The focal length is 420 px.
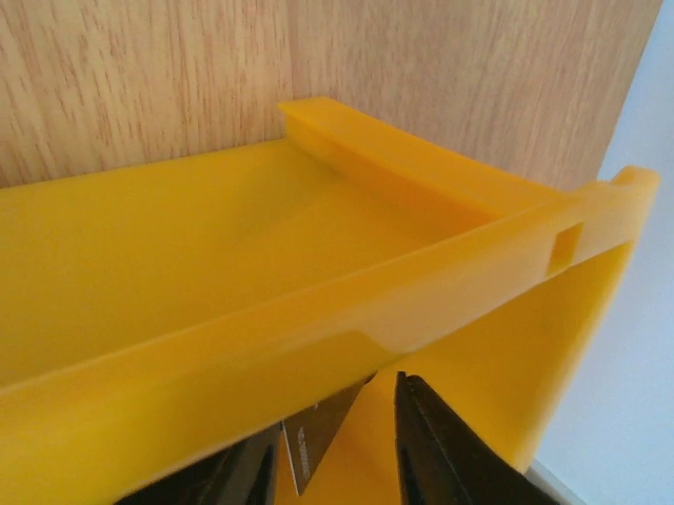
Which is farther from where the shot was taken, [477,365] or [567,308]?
[477,365]

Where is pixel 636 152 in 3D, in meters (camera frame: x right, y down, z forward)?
(0.168, -0.054, 0.228)

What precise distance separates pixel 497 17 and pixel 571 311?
0.11 metres

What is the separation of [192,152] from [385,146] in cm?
4.8

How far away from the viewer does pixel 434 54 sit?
13.1 centimetres

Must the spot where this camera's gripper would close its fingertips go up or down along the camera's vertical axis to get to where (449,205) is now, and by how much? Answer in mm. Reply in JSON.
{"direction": "up", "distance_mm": 41}

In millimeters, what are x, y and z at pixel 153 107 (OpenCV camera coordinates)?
(-40, -32, 92)

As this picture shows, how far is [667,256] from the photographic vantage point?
23.1 centimetres

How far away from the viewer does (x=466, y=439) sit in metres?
0.06

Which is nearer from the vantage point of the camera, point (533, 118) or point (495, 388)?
point (495, 388)

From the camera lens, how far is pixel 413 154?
0.08 metres

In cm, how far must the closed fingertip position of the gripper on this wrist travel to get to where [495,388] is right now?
4.4

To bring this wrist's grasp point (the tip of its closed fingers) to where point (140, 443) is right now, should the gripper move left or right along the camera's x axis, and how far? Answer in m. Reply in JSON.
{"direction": "left", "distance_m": 0.017}

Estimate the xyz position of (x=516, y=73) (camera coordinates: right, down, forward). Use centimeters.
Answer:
(7.1, -6.8, 15.9)

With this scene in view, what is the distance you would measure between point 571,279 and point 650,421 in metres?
0.27

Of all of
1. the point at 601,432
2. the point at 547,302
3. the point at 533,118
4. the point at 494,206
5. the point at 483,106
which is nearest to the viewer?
the point at 494,206

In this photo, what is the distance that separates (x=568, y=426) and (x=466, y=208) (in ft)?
1.11

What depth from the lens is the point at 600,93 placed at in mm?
203

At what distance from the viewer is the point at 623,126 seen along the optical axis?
22.9 centimetres

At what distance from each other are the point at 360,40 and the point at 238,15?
3.6 centimetres

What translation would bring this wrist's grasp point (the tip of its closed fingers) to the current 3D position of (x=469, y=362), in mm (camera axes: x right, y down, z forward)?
(36, -3, 18)

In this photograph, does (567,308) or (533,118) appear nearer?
(567,308)

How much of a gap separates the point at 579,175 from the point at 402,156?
199mm

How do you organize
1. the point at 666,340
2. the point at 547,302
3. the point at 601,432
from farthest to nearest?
the point at 601,432 → the point at 666,340 → the point at 547,302

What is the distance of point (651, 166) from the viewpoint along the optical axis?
22.4 centimetres

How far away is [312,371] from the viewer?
0.132 feet

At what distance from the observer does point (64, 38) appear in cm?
7.8
